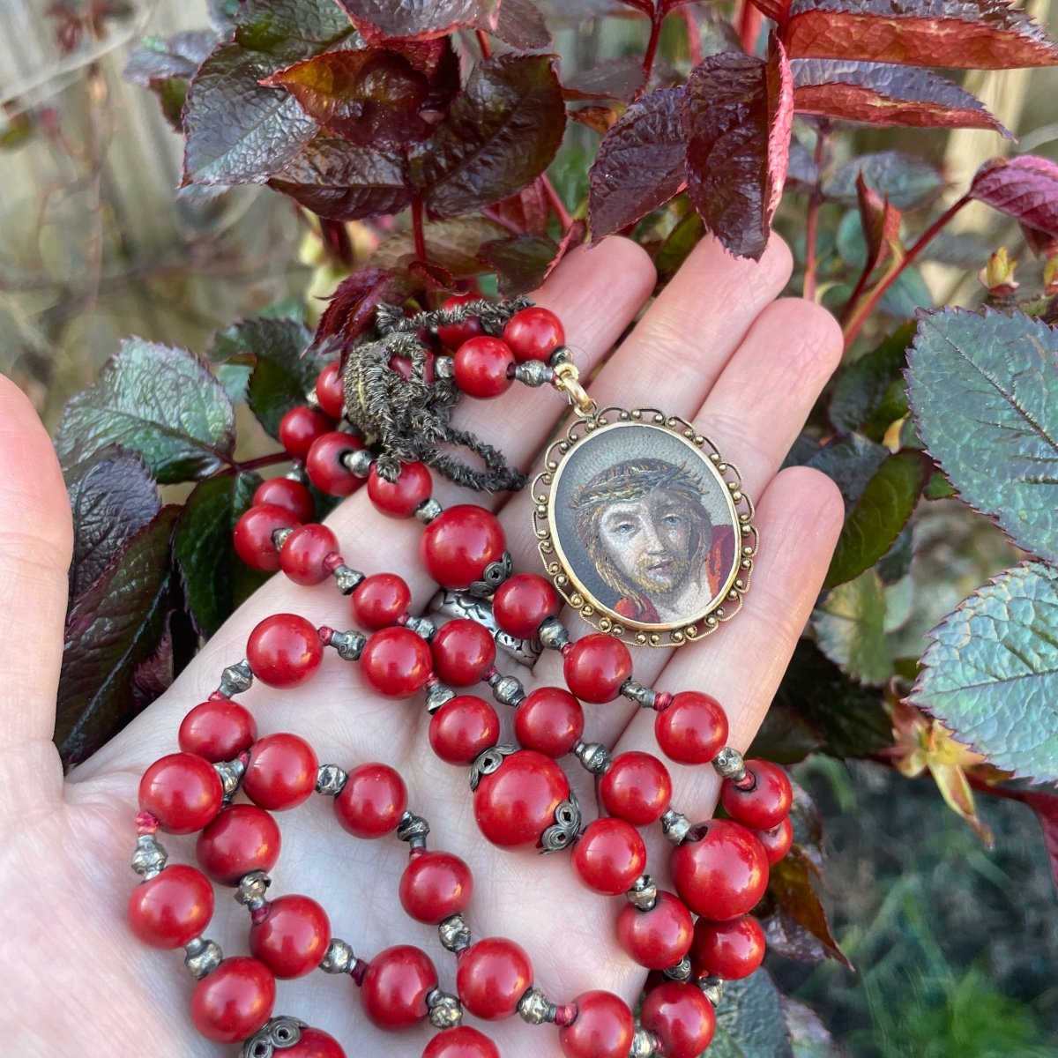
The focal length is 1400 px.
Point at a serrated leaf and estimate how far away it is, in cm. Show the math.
Pixel: (112, 640)
Opposite edges: (65, 765), (165, 507)
Size in the image = √((165 − 65)² + (765 − 507)²) = 277 px
True size ≈ 4.9 cm
Distance = focal length × true size ÷ size in the image = 1400 × 4.9 ÷ 277 = 24.8 cm
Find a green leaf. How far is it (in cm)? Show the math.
Pixel: (152, 413)
Opposite edges: (65, 408), (233, 417)
Size in the image = √((233 − 65)² + (417 − 408)²) = 168 px
True size ≈ 3.3 cm
Distance = focal length × true size ÷ size in the image = 1400 × 3.3 ÷ 168 = 27.5 cm
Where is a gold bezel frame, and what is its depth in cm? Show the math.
Pixel: (585, 596)
Opposite edges: (572, 424), (712, 629)
Size in the image = √((712 − 572)² + (629 − 424)²) = 248 px
True size ≈ 4.7 cm
Distance = focal length × true size ÷ size in the image = 1400 × 4.7 ÷ 248 = 26.5 cm
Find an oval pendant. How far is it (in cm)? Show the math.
Pixel: (644, 525)
Opposite edges: (577, 420), (709, 631)
Size in the image = √((709 − 577)² + (631 − 420)²) = 249 px
True size ≈ 4.7 cm
Distance = focal length × true size ÷ size in the image = 1400 × 4.7 ÷ 249 = 26.4 cm
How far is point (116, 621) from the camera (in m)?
0.25
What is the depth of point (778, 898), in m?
0.27
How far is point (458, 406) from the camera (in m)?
0.28
